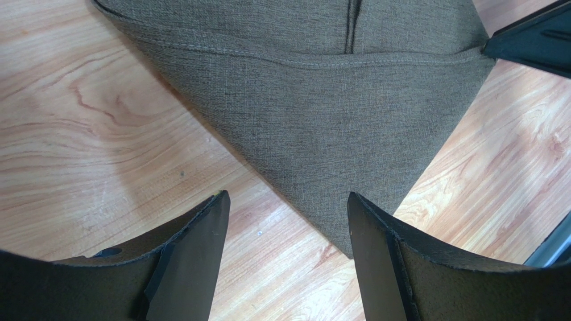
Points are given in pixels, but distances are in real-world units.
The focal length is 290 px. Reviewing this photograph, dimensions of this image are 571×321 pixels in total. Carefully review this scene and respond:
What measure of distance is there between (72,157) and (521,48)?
0.31m

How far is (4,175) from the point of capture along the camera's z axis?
133 millimetres

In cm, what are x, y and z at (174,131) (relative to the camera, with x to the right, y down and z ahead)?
(-6.5, -1.8, 16.2)

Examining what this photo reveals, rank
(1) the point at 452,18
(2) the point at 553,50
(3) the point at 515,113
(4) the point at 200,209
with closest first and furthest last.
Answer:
(4) the point at 200,209
(2) the point at 553,50
(1) the point at 452,18
(3) the point at 515,113

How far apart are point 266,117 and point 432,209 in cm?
19.3

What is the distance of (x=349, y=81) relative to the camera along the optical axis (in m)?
0.20

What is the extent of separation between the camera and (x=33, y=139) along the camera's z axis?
136mm

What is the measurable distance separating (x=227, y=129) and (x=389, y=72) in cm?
13.2

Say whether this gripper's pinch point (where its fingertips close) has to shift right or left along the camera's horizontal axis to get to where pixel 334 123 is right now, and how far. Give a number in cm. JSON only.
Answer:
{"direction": "right", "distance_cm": 3.2}

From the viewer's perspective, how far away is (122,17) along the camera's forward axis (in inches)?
5.52

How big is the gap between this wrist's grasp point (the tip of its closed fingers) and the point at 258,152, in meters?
0.04

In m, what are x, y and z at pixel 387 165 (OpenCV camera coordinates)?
(0.075, 0.002, 0.223)

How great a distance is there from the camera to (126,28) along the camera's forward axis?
14.1 centimetres

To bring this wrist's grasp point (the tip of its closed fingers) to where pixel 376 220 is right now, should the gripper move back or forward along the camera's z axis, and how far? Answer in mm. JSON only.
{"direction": "back", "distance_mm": 47}

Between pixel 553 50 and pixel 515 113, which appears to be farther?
pixel 515 113

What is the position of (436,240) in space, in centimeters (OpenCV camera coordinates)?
(4.5, 2.4, 8.9)

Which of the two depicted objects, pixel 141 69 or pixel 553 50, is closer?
pixel 141 69

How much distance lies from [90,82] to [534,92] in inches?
16.77

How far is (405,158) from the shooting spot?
230mm

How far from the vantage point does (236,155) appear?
18.0 centimetres

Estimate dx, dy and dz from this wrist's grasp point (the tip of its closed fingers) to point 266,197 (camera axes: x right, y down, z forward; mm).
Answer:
(-15, 4, 43)

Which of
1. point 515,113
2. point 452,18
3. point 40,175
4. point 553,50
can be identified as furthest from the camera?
point 515,113

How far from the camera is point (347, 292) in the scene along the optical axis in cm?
23.9

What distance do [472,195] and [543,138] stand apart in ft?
0.48

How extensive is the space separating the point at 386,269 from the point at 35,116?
166mm

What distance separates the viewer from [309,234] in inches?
8.41
